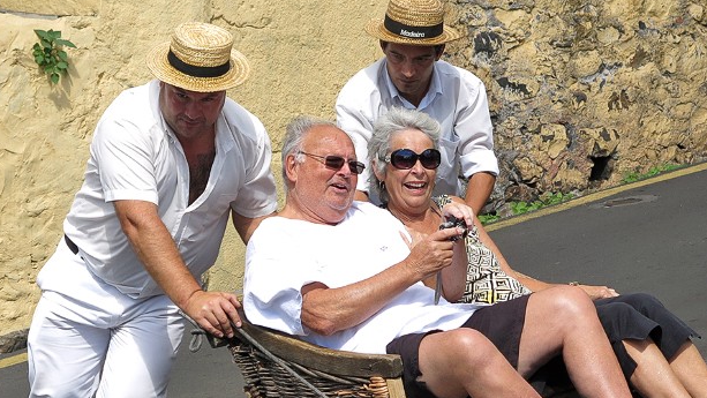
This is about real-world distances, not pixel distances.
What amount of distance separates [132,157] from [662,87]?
51.0 feet

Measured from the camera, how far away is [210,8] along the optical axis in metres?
19.9

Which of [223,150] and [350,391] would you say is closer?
[350,391]

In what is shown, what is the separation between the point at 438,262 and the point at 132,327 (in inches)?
70.2

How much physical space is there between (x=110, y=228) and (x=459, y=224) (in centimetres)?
149

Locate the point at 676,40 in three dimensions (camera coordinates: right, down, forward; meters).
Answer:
(2.77, -1.36, 25.41)

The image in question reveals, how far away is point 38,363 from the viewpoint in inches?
417

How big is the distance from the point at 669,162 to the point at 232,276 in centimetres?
650

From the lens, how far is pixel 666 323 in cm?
976

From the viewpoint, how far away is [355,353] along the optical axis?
29.1 feet

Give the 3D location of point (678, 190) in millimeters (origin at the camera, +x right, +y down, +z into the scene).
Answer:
(2543, -63, 23110)

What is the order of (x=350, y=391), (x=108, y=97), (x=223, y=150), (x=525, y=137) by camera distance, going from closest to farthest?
(x=350, y=391)
(x=223, y=150)
(x=108, y=97)
(x=525, y=137)

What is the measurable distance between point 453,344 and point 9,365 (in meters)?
8.25

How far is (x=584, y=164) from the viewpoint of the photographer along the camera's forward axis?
24.3m

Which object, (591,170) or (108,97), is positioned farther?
(591,170)

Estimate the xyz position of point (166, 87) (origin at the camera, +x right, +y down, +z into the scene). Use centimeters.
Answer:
(-65, -39, 1037)

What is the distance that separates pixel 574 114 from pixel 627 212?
247 cm

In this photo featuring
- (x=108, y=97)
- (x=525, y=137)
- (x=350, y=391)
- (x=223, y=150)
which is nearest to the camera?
(x=350, y=391)

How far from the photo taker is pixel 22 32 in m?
17.6

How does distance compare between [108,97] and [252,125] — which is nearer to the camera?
[252,125]

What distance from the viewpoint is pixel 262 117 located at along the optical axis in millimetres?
20637

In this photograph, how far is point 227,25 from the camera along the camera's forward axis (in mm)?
20215

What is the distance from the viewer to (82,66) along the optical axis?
18.3 metres
